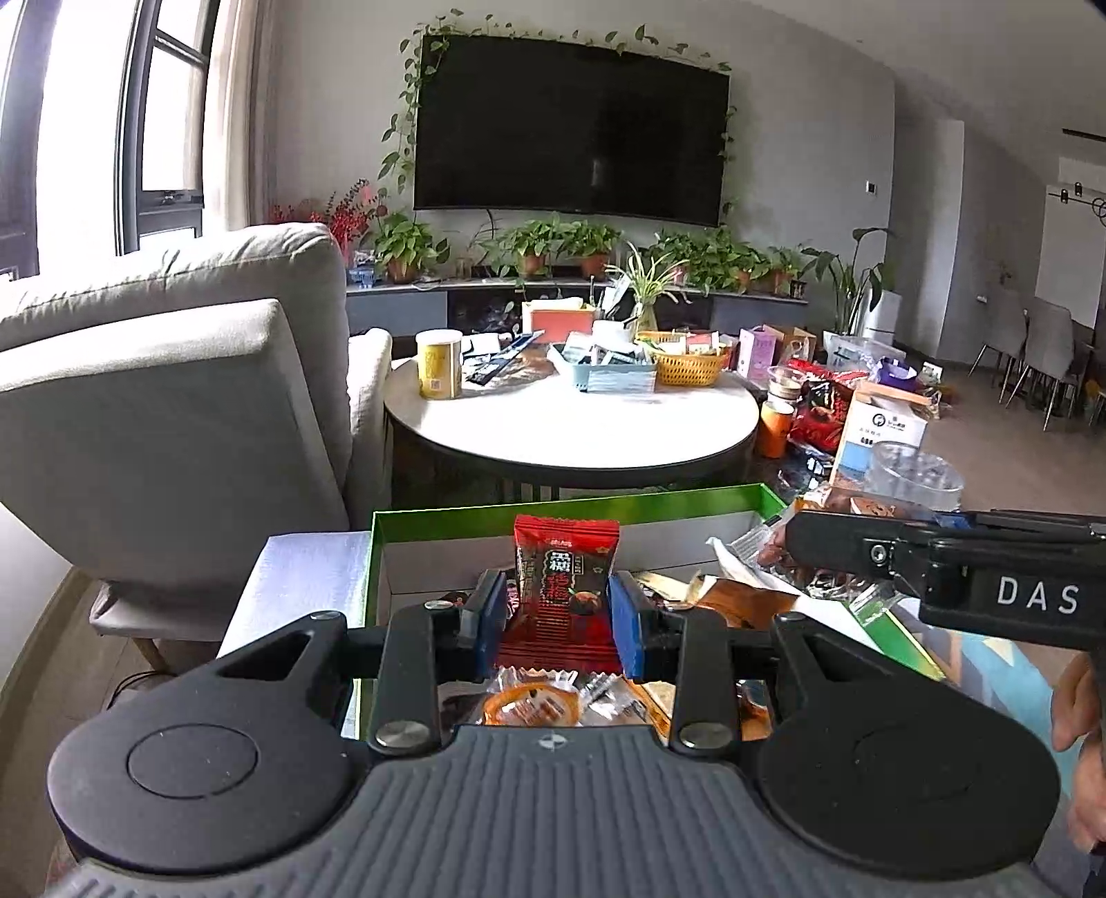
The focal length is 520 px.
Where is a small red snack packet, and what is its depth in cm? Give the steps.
Pixel: (564, 588)
Endpoints: (558, 669), (568, 520)
Span in the image = √((568 - 558)² + (669 - 520)²) = 149 px
Actual span ≈ 4.2 cm
Distance from the camera = focal length × actual span / span in the image = 520 × 4.2 / 149 = 14.7 cm
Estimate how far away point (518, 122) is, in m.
2.06
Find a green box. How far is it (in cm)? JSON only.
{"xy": [443, 517], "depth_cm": 31.3}
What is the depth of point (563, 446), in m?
0.78
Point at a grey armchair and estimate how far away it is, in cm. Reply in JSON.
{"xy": [173, 414], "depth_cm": 39.9}
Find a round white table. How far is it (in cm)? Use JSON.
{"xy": [574, 427], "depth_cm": 83.6}
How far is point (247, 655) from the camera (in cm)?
7.5
